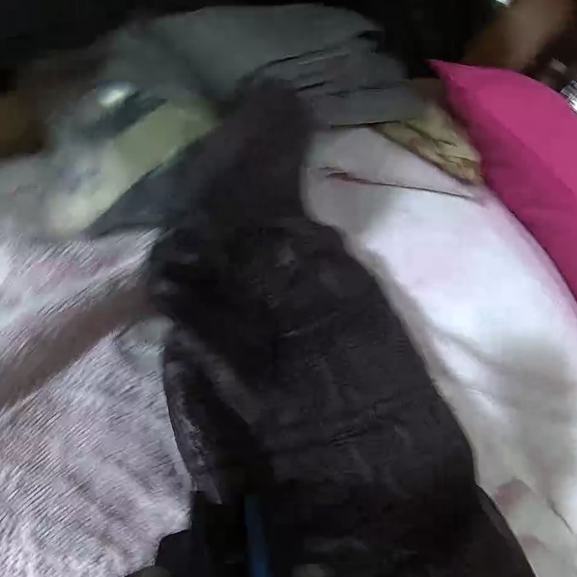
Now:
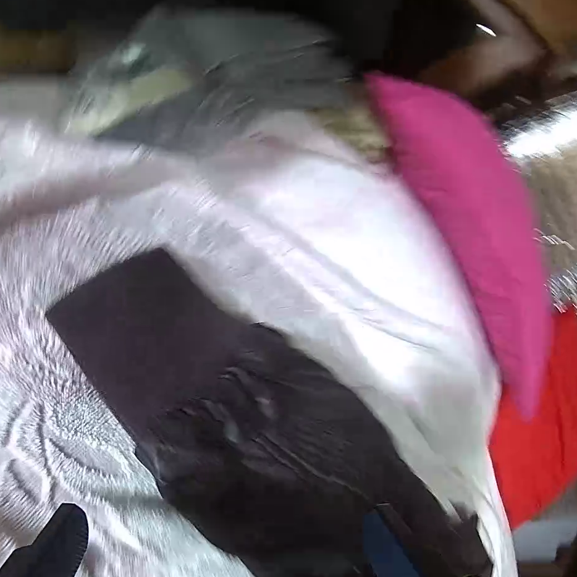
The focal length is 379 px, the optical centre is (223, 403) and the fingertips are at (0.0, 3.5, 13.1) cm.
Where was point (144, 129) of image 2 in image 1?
[165, 201]
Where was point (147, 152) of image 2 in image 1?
[174, 237]
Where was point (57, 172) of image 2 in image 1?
[43, 304]
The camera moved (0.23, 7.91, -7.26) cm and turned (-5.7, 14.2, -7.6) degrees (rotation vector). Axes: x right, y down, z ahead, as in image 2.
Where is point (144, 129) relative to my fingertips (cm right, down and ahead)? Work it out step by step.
Same point in image 1: (165, 201)
Lens distortion: too large to triangulate
Estimated depth ≈ 22.0 cm
Right of the camera ≈ -5.8 cm
Down from the camera ≈ -20.1 cm
From the fingertips = (right, down, depth) - fingertips = (-5.8, -20.1, 22.0) - (0.0, 3.5, 13.1) = (-5.8, -23.6, 8.9) cm
Would closing now pinch that exact spot? no
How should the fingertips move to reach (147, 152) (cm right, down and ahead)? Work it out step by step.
Same point in image 1: (174, 237)
Lens distortion: too large to triangulate
Estimated depth ≈ 23.3 cm
Right of the camera ≈ -5.6 cm
Down from the camera ≈ -18.7 cm
From the fingertips = (right, down, depth) - fingertips = (-5.6, -18.7, 23.3) - (0.0, 3.5, 13.1) = (-5.6, -22.2, 10.2) cm
Would closing now pinch that exact spot? no
